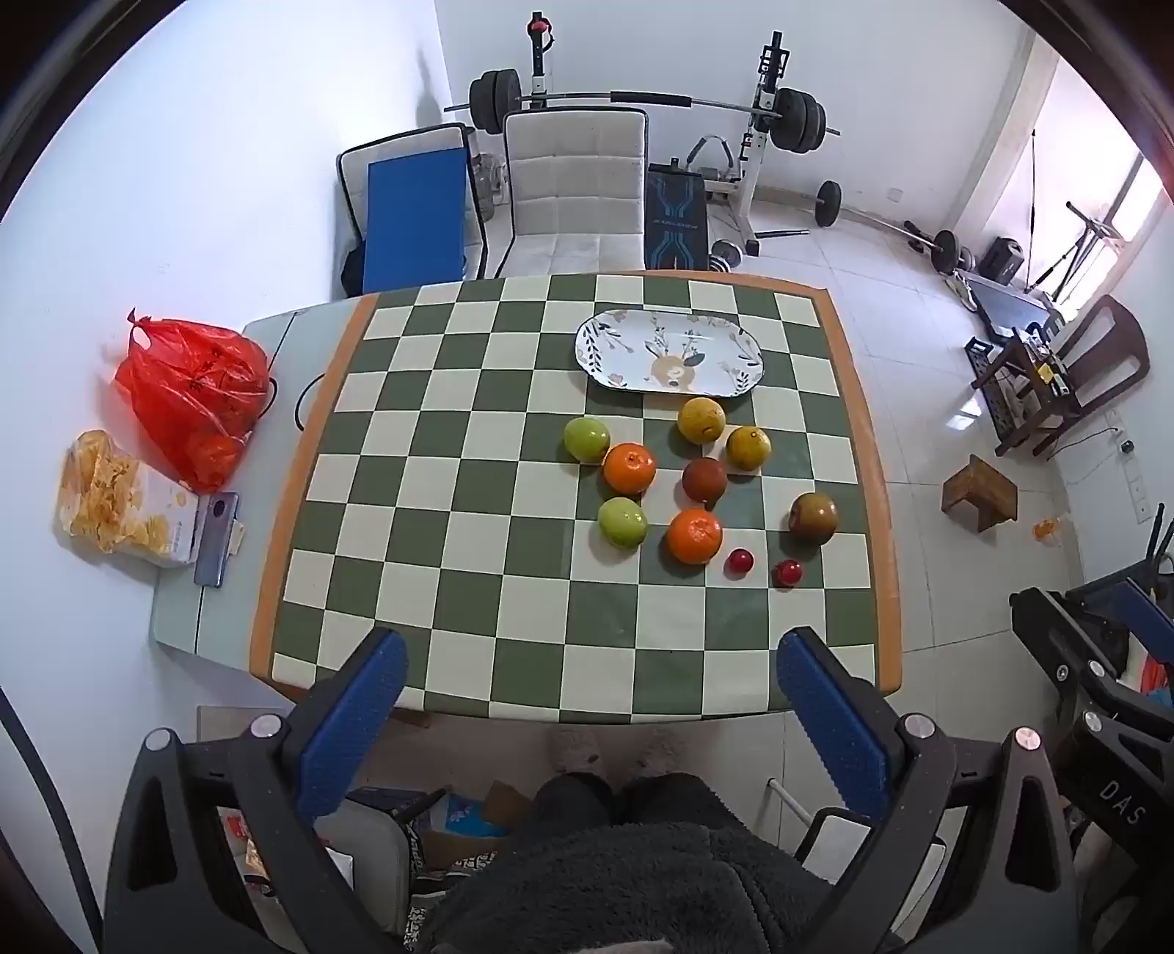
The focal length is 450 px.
Compared with the brownish apple, is the oval patterned plate @ (723, 368) the object that calls for a narrower grip from the robot hand? Answer in JSON. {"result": "no"}
Relative to the phone, is steering to the left a move toward or away from it? Answer in JSON. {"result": "toward"}
If a visual-servo error is the phone's pixel position minus the dark red-brown fruit @ (705, 479)'s, does the x part of that error point right or left? Answer in JSON. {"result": "left"}
If claim one is that the dark red-brown fruit @ (705, 479) is narrower than the oval patterned plate @ (723, 368) and claim two is that the dark red-brown fruit @ (705, 479) is wider than the oval patterned plate @ (723, 368), which is mistaken, claim two or claim one? Answer in JSON. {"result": "claim two"}
If this image were projected onto a see-through screen, is the brownish apple on the right or left for viewers on the projector's side? Answer in JSON. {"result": "right"}
